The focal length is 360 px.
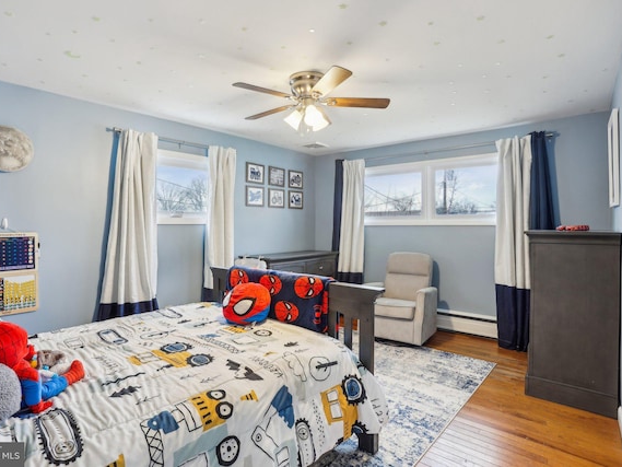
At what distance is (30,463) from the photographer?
97 centimetres

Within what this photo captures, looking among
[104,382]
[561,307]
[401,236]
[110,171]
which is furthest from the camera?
[401,236]

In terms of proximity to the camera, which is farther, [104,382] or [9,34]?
[9,34]

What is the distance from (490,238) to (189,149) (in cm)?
350

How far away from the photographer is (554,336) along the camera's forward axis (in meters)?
2.73

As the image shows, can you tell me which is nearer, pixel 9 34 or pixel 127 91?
pixel 9 34

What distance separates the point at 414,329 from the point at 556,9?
286cm

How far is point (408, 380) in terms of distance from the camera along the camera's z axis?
3.03 metres

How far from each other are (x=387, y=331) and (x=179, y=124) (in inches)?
123

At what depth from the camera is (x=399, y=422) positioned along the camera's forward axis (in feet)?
7.81

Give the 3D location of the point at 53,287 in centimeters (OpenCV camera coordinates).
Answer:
(-213, 44, 289)

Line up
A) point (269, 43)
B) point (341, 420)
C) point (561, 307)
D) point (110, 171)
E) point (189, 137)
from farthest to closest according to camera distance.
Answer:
point (189, 137)
point (110, 171)
point (561, 307)
point (269, 43)
point (341, 420)

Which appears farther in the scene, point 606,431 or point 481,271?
point 481,271

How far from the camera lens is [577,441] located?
7.27 feet

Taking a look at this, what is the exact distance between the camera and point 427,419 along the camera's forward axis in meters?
2.43

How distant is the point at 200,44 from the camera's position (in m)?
2.14

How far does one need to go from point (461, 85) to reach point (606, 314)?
75.5 inches

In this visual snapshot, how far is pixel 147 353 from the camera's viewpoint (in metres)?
1.76

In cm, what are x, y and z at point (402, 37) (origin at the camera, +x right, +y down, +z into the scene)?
(52, -112, 208)

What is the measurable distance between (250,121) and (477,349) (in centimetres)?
335

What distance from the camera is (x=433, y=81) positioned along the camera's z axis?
8.94 ft

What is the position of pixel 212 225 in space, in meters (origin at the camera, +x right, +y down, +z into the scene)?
(-1.08, -0.08, 3.91)

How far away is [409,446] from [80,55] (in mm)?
3149
